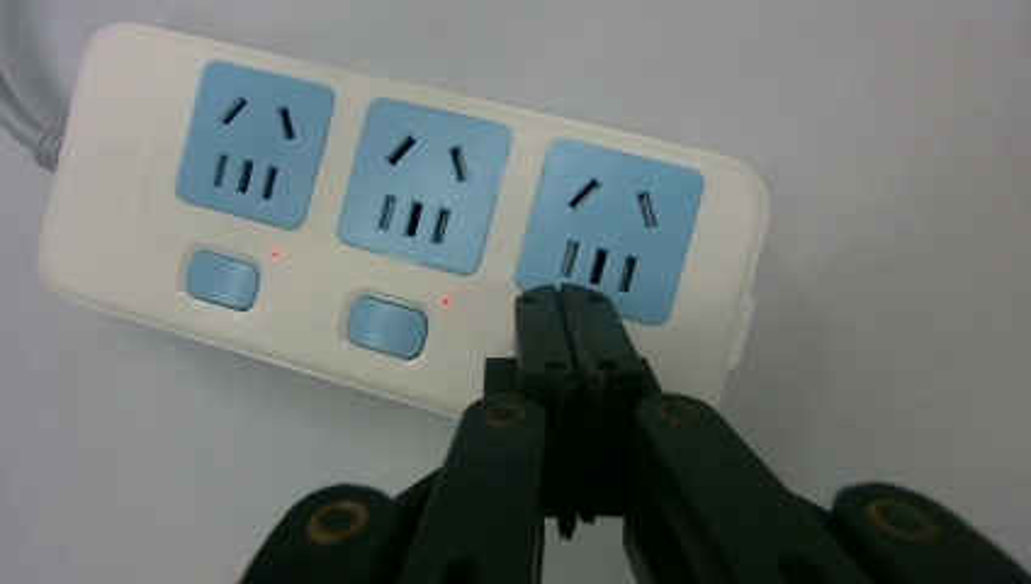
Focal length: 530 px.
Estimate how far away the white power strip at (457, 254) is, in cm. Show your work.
Physical span ≈ 16.7 cm
Edges: (61, 166), (747, 320)
Span in the image = √((747 − 61)² + (320 − 166)²) = 703 px
Distance = focal length × physical span ÷ span in the image = 530 × 16.7 ÷ 703 = 12.6 cm
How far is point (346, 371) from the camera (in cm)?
12.1
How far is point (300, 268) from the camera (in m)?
0.122
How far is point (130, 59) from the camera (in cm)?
12.7
